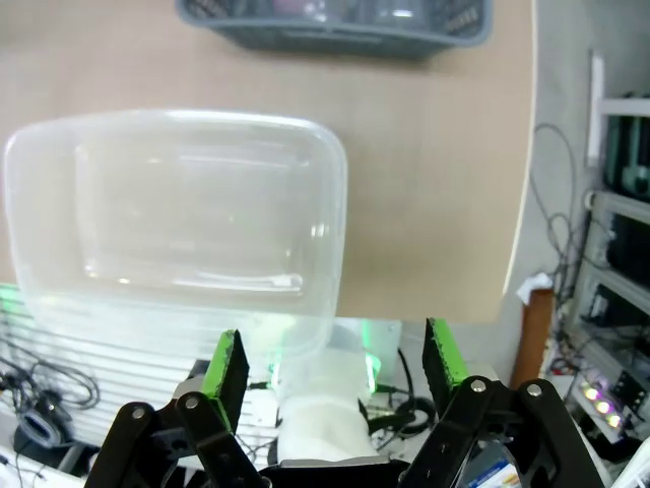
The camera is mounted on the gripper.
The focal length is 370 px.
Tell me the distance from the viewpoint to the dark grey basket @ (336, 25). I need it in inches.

8.6 in

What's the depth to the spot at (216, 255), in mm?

395 mm

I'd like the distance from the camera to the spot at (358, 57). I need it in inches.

13.4 in

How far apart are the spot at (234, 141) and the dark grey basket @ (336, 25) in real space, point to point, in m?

0.180 m

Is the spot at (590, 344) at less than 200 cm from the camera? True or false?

True

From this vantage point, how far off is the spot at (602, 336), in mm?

1211 mm

